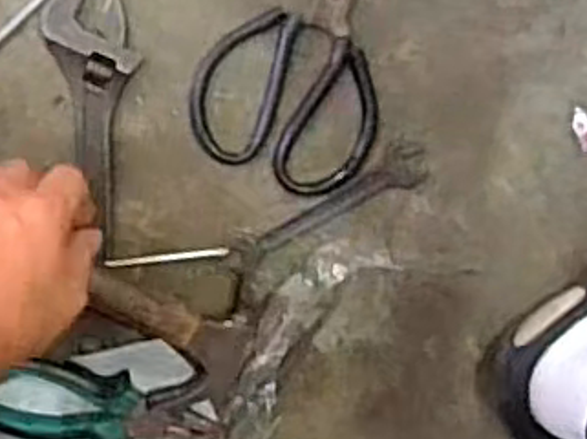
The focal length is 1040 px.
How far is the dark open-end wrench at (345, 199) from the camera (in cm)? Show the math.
Opposite edges: (234, 254), (426, 157)
Actual size parallel to the image plane ≈ 14.2 cm
Size in pixels = √((426 - 234)² + (254 - 157)²) = 215 px
Depth = focal length × actual size / size in pixels = 1040 × 14.2 / 215 = 68.7 cm
